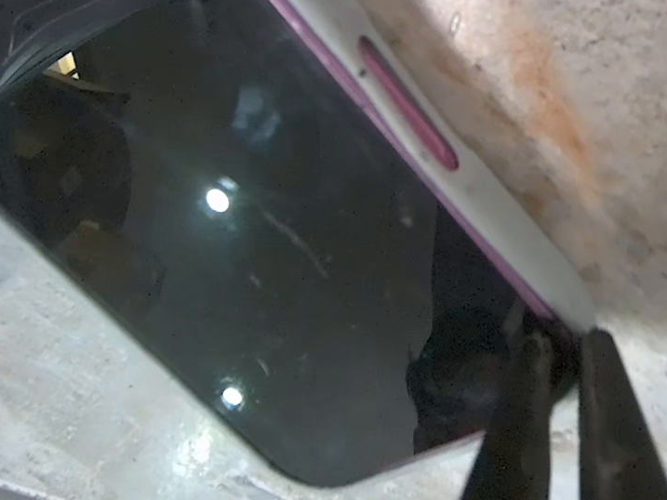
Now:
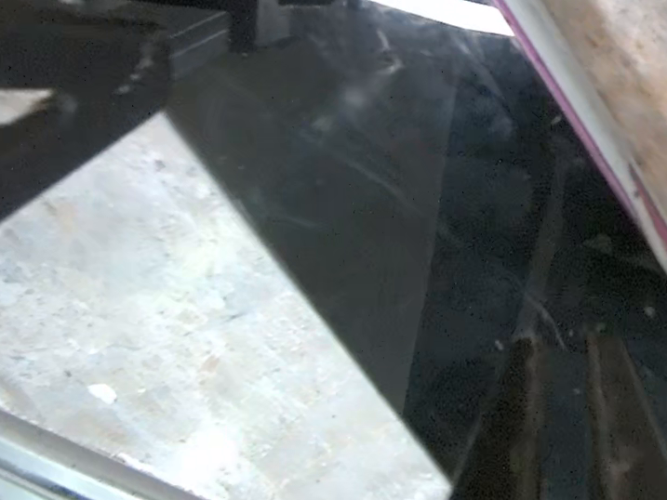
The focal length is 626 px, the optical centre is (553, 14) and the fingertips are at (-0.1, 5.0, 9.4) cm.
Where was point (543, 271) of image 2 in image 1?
[283, 186]
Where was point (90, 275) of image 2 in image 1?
out of view
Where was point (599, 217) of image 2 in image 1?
[329, 111]
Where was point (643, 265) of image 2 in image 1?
[394, 166]
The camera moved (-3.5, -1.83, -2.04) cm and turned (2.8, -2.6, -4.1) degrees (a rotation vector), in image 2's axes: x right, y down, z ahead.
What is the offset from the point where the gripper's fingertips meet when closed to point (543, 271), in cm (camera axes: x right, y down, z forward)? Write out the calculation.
Match in image 1: (283, 186)
Lens distortion: small
Without the rotation = (283, 186) rotated by (-2.8, 2.6, 4.1) degrees = (300, 197)
Disparity in x = 300 - 543 = -243 px
Pixels from centre = 300 - 553 = -253 px
Depth = (focal length × move right - pixels from centre × move ahead) / disparity = (626 × (-3.5) - (-253) × (-2.04)) / (-243) = (-2191 - 516.12) / (-243) = -2707.12 / (-243) = 11.1 cm
Right of the camera ≈ -0.2 cm
Down from the camera ≈ 4.3 cm
Offset = (right, down, depth) - fingertips = (-0.2, 4.3, 11.1) - (-0.1, 5.0, 9.4) = (-0.1, -0.7, 1.7) cm
Would the fingertips close on that exact spot? no
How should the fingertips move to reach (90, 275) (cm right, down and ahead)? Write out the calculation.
Match in image 1: out of view, so can't triangulate
Estimated depth ≈ 15.5 cm
Right of the camera ≈ -11.4 cm
Down from the camera ≈ 6.0 cm
Offset = (right, down, depth) - fingertips = (-11.4, 6.0, 15.5) - (-0.1, 5.0, 9.4) = (-11.3, 1.0, 6.1) cm
Would the fingertips close on that exact spot? no
